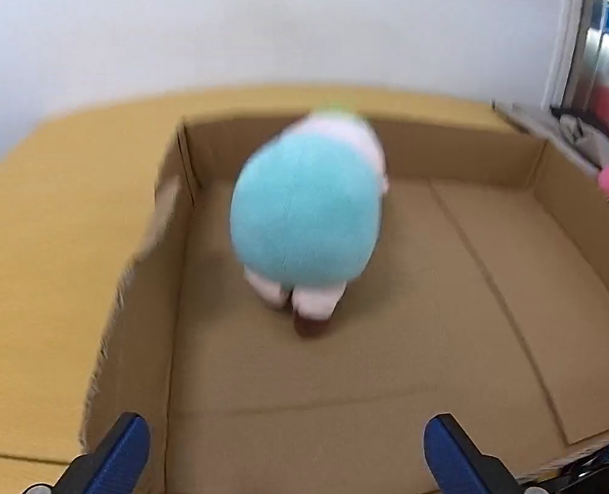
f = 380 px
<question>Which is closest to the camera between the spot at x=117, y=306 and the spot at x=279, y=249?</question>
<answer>spot at x=117, y=306</answer>
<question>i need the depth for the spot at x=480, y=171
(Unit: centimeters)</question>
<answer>43.5</answer>
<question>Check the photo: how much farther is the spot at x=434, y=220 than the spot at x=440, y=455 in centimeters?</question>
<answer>28.4</answer>
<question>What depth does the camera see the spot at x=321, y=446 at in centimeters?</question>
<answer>18.8</answer>
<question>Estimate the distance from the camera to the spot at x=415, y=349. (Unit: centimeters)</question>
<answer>24.6</answer>
